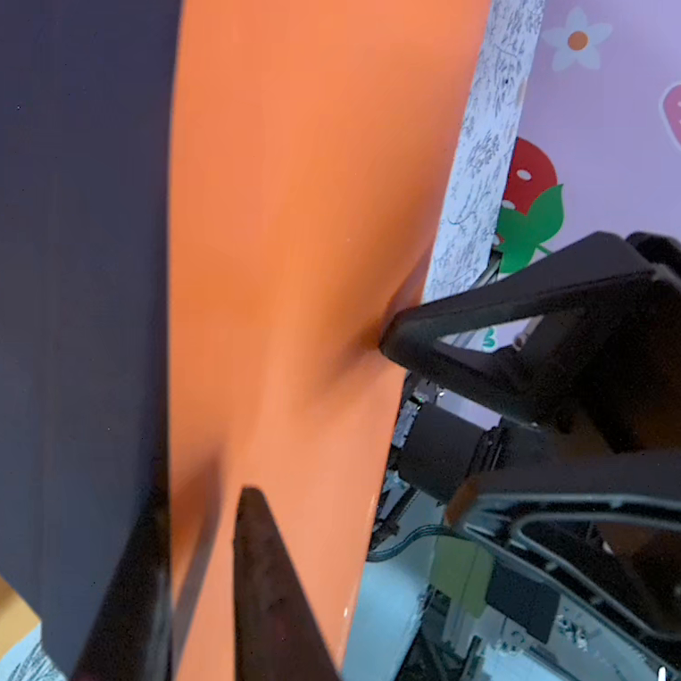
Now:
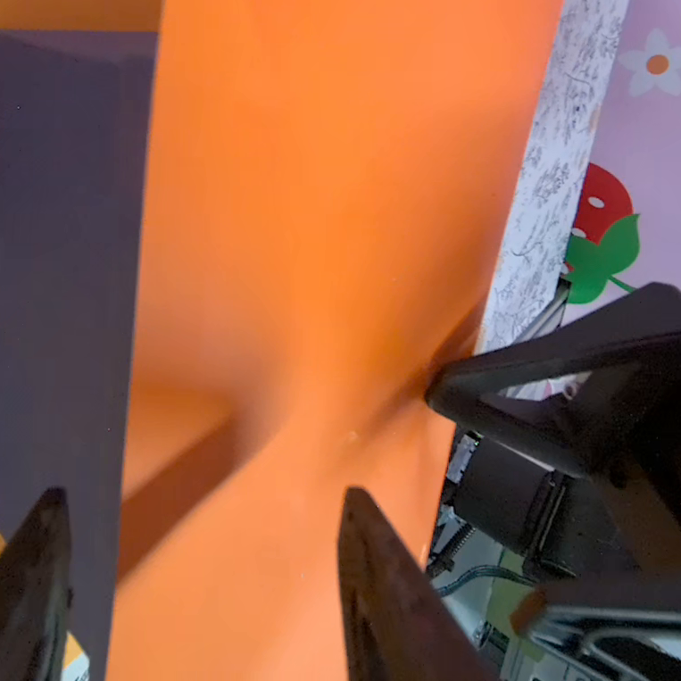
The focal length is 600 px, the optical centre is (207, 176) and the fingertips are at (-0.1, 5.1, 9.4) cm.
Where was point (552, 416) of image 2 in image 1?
[502, 367]
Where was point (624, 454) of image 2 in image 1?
[569, 401]
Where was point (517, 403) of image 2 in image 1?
[468, 354]
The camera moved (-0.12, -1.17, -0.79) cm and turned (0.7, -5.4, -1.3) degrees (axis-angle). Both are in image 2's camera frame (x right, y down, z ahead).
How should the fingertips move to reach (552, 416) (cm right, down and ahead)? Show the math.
Same point in image 1: (502, 367)
Lens distortion: small, but non-square pixels can throw off triangulation
Estimated depth ≈ 19.5 cm
Right of the camera ≈ 11.3 cm
Down from the camera ≈ 7.3 cm
From the fingertips = (right, down, depth) − fingertips = (11.3, 7.3, 19.5) − (-0.1, 5.1, 9.4) = (11.4, 2.2, 10.1) cm
Between the fingers? no
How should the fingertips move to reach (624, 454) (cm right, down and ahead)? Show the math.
Same point in image 1: (569, 401)
Lens distortion: small, but non-square pixels can throw off triangulation
Estimated depth ≈ 19.0 cm
Right of the camera ≈ 13.3 cm
Down from the camera ≈ 8.3 cm
From the fingertips = (right, down, depth) − fingertips = (13.3, 8.3, 19.0) − (-0.1, 5.1, 9.4) = (13.4, 3.2, 9.6) cm
Between the fingers? no
